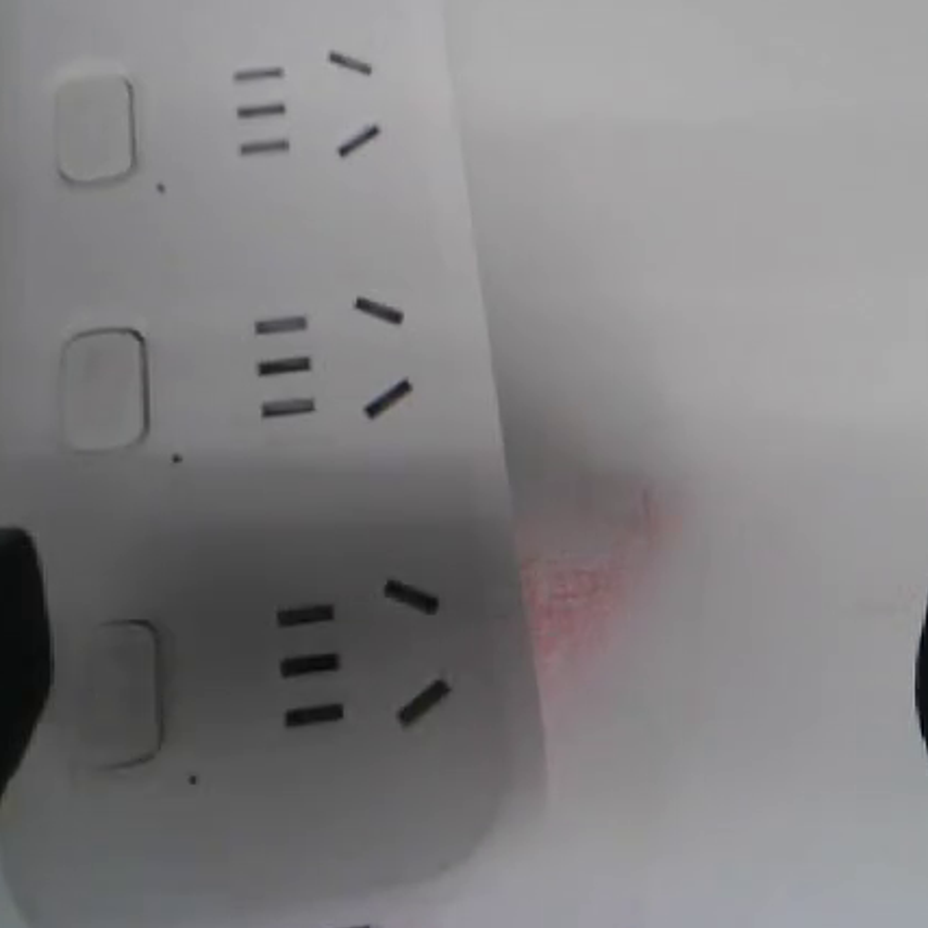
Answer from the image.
Input: A gripper sweeps horizontally across the image from the left edge to the right edge. Which does it pass first, the faint red glow or the power strip?
Output: The power strip
Input: Which direction, right or left from the camera's perspective, does the power strip travel if someone pushes it directly toward the faint red glow?
Output: Right
